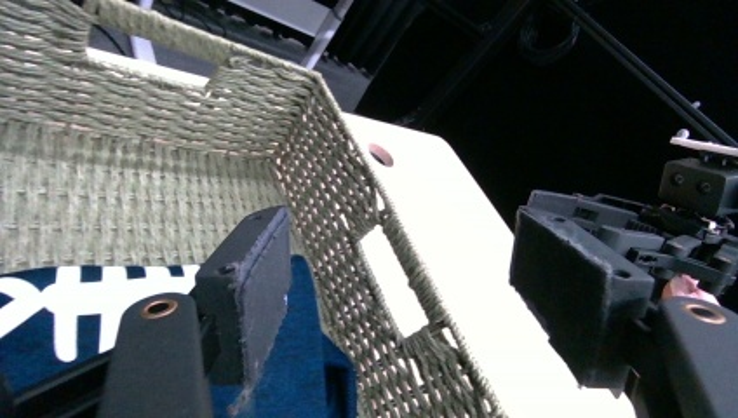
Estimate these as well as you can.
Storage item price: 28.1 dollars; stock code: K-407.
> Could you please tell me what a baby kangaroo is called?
A joey
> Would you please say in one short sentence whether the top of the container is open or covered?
The top of the container is open.
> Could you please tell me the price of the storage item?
28.1 dollars
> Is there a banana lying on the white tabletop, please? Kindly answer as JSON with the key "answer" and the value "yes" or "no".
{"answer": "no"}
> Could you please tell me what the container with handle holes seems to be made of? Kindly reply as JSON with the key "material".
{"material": "woven wicker-like strands"}
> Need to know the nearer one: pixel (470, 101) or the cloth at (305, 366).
The cloth at (305, 366)
